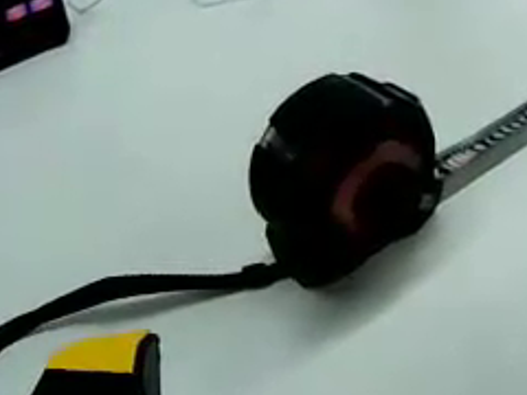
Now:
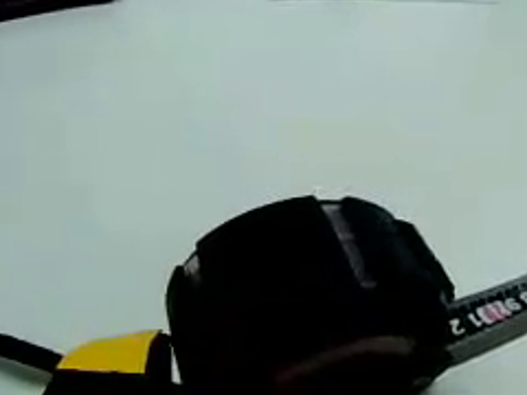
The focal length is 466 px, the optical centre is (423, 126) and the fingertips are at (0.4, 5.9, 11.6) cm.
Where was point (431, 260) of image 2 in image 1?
[413, 96]
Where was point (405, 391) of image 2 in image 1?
[417, 210]
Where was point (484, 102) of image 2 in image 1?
[406, 39]
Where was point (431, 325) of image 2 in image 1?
[427, 149]
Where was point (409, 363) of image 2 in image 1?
[418, 179]
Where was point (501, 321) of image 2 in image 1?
[466, 165]
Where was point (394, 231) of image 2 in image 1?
[386, 85]
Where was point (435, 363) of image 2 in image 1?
[434, 185]
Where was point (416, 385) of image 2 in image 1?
[424, 207]
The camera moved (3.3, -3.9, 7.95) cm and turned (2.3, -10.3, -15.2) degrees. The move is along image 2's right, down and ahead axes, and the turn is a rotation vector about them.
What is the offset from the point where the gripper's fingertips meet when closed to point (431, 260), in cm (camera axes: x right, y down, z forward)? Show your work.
Same point in image 1: (413, 96)
Lens distortion: small
Without the rotation = (413, 96) rotated by (-2.3, 10.3, 15.2) degrees = (502, 124)
Disparity in y = 124 - 260 = -136 px
Pixels from centre = 124 - 126 = -2 px
Depth = (focal length × move down - pixels from centre × move ahead) / disparity = (466 × (-3.9) - (-2) × 7.95) / (-136) = (-1817.4 - (-15.9)) / (-136) = -1801.5 / (-136) = 13.2 cm
Right of the camera = (x - centre x) × depth / focal length = (431 - 423) × 13.2 / 466 = 0.2 cm
Down from the camera = (y - centre y) × depth / focal length = (260 - 126) × 13.2 / 466 = 3.8 cm
Offset = (right, down, depth) - fingertips = (0.2, 3.8, 13.2) - (0.4, 5.9, 11.6) = (-0.2, -2.1, 1.6) cm
Would the fingertips close on that exact spot? no
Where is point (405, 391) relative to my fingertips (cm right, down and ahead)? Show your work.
Same point in image 1: (417, 210)
Lens distortion: too large to triangulate
Depth by eye ≈ 14.2 cm
Right of the camera ≈ -0.6 cm
Down from the camera ≈ 9.2 cm
Offset = (right, down, depth) - fingertips = (-0.6, 9.2, 14.2) - (0.4, 5.9, 11.6) = (-1.0, 3.3, 2.6) cm
Would the fingertips close on that exact spot? no
